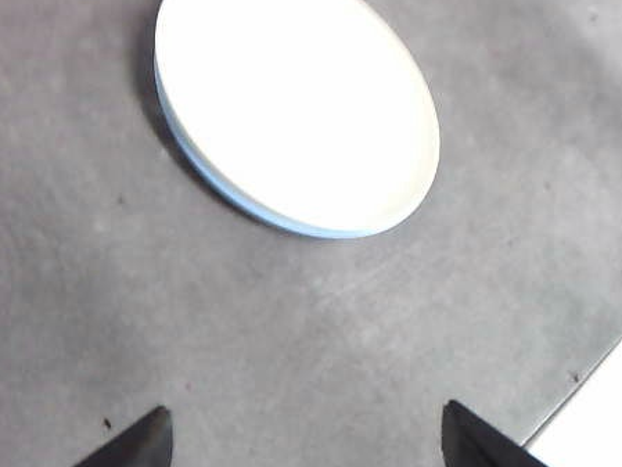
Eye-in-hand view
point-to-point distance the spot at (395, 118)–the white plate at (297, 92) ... 7.9 centimetres
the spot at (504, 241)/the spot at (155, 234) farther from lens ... The spot at (504, 241)
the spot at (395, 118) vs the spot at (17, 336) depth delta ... 17.9 centimetres
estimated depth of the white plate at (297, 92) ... 45.4 centimetres
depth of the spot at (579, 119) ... 59.8 centimetres
